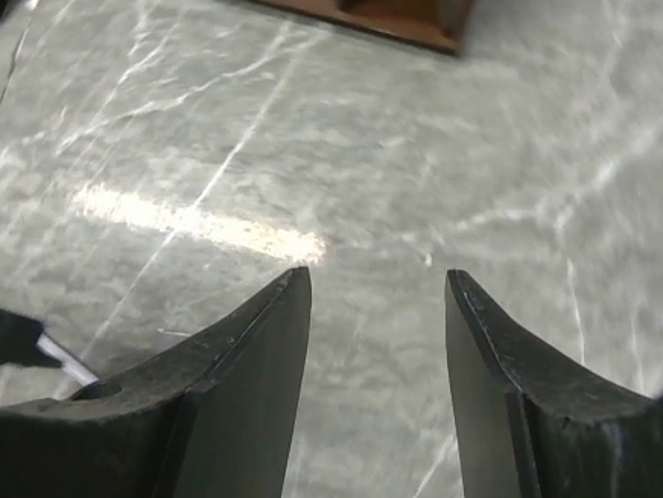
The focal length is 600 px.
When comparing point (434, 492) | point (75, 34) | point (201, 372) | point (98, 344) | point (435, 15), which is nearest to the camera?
point (201, 372)

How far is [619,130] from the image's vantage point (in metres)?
0.376

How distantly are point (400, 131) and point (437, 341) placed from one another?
14.3 cm

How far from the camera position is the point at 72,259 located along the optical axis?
43.4cm

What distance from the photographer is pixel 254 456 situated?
10.1cm

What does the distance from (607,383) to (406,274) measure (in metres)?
0.312

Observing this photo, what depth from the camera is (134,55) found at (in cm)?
45.2

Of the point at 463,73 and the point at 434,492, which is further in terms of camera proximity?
the point at 463,73

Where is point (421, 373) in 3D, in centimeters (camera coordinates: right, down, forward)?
(5.7, 7.8, 37.7)

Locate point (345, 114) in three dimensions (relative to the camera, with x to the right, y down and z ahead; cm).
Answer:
(1.0, -9.3, 41.3)

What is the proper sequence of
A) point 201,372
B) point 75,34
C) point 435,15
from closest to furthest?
point 201,372 < point 435,15 < point 75,34

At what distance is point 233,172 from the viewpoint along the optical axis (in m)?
0.422

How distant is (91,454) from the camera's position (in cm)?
5.1

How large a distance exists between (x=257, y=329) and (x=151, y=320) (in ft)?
1.087

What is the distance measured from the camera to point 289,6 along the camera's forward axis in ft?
1.376

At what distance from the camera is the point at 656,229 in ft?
1.190

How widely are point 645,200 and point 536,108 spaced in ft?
0.307

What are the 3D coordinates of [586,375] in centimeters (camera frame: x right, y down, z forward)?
(3.5, 1.8, 8.1)

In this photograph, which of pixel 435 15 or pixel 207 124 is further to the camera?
pixel 207 124

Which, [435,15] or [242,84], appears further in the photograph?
[242,84]

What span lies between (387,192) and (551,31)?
0.163 metres

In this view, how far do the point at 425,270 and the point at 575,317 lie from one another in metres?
0.099

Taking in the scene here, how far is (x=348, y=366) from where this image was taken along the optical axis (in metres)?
0.386
